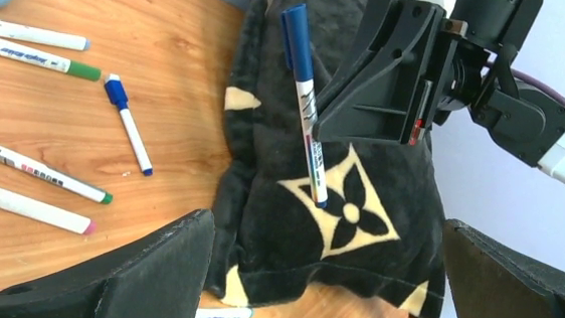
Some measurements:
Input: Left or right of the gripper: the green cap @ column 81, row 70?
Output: Left
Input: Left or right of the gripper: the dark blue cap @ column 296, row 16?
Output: Left
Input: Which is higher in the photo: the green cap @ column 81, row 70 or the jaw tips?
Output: The green cap @ column 81, row 70
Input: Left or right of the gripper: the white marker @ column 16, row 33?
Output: Left
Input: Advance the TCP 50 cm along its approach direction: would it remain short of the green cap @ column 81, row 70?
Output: No
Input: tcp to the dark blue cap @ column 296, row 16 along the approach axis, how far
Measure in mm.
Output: Around 113 mm
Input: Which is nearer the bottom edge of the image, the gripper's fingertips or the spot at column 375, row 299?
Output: The spot at column 375, row 299
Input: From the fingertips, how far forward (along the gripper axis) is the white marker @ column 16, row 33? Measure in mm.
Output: Around 214 mm
